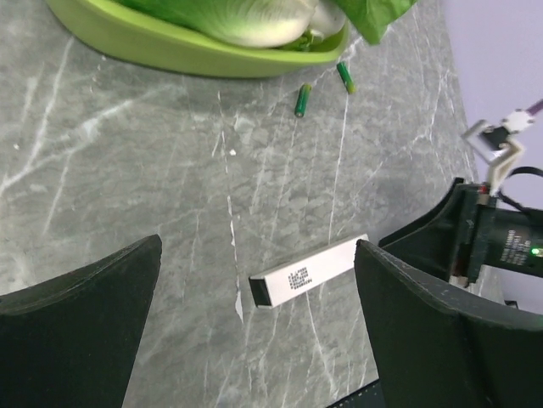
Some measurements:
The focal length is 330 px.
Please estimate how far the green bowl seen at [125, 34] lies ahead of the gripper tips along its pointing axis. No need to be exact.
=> 14 cm
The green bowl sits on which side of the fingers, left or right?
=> left
